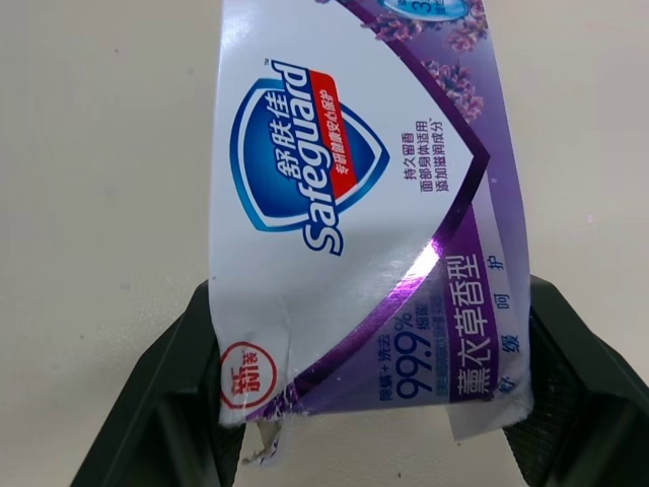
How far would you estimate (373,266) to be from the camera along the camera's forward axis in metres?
0.067

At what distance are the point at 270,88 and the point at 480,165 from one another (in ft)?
0.139

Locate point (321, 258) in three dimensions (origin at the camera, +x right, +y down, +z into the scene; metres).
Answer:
(-0.001, 0.002, 0.067)

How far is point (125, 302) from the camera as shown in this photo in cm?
10.1

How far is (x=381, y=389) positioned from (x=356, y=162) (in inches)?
1.55

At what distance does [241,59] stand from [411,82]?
34mm

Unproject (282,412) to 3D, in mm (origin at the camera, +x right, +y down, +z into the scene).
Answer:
(-7, 26, 62)

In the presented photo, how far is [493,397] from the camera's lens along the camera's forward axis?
2.59 inches

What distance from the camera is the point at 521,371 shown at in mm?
65

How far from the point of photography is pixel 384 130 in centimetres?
7.5

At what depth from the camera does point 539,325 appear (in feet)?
0.224

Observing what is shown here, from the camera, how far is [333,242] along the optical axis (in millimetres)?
67

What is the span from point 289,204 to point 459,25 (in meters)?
0.055

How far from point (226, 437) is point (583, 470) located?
0.060 m

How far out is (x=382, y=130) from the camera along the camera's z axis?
0.075 meters

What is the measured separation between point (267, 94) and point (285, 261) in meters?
0.033

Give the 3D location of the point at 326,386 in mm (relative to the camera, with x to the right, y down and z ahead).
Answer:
(0, 22, 63)

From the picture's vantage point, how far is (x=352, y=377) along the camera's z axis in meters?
0.063
